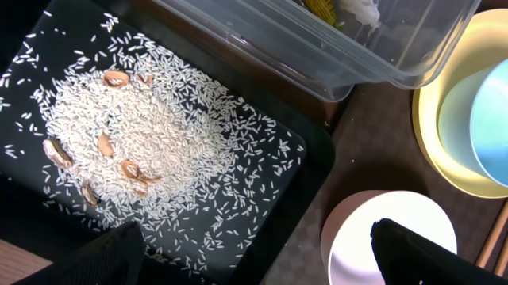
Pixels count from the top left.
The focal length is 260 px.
Prompt: how much to nudge the hand left or right for the white bowl at pixel 402,206
Roughly is fine.
Response: right by 14 cm

Prompt: does the black tray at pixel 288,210 fall within 32 cm of gripper tips
Write 1 for yes and 0 for no.
Response: 1

Prompt: Is the light blue bowl at pixel 470,115 at a distance of less than 9 cm from the tips of the gripper fingers? Write 1 for yes and 0 for no.
Response: 0

Prompt: How much more forward travel do the fingers need to be level with the white bowl at pixel 402,206? Roughly is fine.
Response: 12 cm

